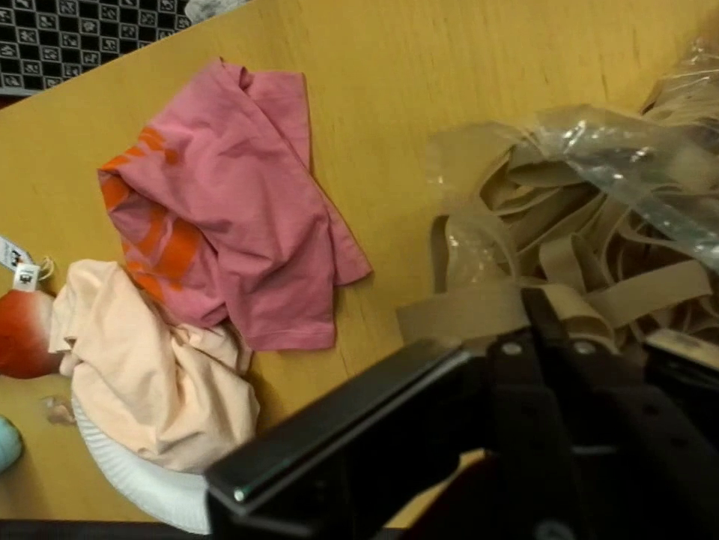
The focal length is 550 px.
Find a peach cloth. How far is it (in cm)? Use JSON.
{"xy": [164, 394], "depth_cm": 43.3}
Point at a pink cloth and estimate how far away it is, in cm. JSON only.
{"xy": [240, 246], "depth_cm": 38.6}
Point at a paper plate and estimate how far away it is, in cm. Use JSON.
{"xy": [167, 492], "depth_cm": 57.9}
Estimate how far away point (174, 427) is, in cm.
43.6
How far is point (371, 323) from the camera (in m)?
0.44
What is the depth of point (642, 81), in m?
0.32
